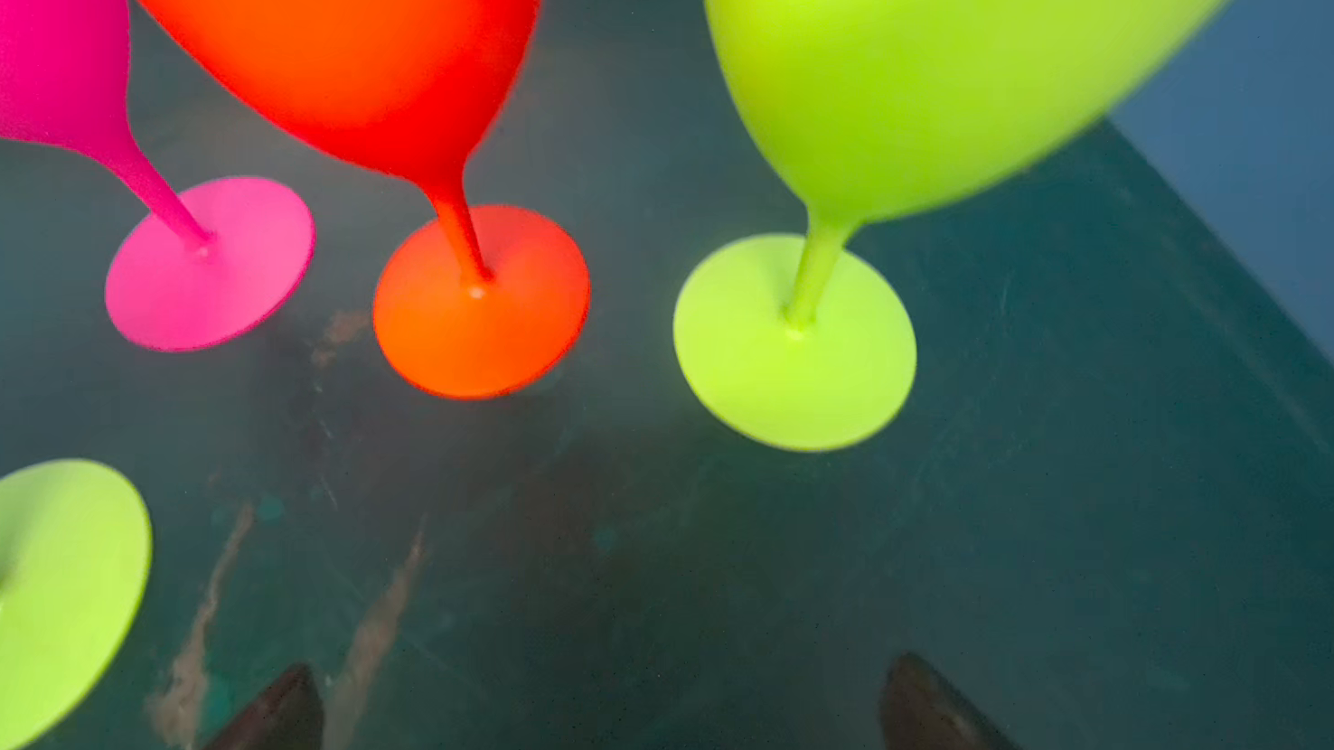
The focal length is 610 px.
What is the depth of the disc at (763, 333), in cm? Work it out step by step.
Actual span ≈ 7.4 cm
Edges: (676, 307), (913, 380)
Apparent span = sqrt((913 - 676)^2 + (380 - 307)^2) = 248 px
Distance from the camera = focal length * actual span / apparent span = 610 * 7.4 / 248 = 18.2 cm
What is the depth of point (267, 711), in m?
0.082
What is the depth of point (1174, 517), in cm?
16.3
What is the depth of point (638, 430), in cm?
18.4
